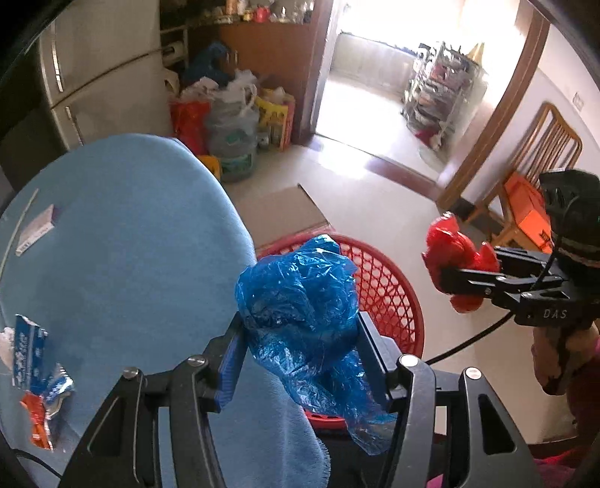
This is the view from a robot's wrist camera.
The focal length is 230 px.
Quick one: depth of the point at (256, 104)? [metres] 0.954 metres
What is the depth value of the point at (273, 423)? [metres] 0.144 metres
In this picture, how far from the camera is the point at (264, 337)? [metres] 0.113 metres
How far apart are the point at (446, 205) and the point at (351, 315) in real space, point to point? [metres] 1.464 metres
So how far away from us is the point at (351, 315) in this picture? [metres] 0.120 metres
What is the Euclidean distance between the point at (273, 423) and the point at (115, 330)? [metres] 0.163 metres
